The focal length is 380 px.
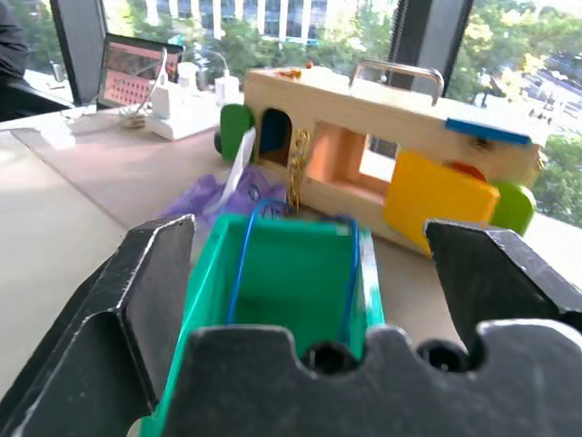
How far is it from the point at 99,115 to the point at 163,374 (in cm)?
84.0

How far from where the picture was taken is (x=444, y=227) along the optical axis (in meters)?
0.09

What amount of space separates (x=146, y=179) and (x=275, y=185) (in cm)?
19.4

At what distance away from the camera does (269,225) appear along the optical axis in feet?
0.96

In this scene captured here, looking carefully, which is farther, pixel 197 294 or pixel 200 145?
pixel 200 145

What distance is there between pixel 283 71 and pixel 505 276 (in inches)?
17.97

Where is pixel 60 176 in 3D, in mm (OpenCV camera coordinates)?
(-334, -62, 537)

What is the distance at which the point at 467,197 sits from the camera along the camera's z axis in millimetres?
327

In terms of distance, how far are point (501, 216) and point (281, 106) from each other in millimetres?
265

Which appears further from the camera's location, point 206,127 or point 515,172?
point 206,127

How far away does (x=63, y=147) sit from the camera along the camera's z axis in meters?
0.62

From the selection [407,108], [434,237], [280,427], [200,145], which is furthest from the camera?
[200,145]

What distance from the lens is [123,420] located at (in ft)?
0.21

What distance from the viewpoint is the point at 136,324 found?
0.203ft

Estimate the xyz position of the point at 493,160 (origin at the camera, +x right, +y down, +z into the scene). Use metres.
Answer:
(0.181, -0.052, 0.339)

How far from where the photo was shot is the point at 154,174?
1.799ft

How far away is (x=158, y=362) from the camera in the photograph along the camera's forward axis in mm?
70

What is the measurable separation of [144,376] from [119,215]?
1.392 ft

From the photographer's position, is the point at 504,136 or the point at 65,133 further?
the point at 65,133

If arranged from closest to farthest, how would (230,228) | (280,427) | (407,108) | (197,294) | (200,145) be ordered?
(280,427) < (197,294) < (230,228) < (407,108) < (200,145)

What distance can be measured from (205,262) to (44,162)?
0.47 m

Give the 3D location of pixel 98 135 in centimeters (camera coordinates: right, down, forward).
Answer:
(-35.0, -15.1, 67.7)

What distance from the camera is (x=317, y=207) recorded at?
1.513ft
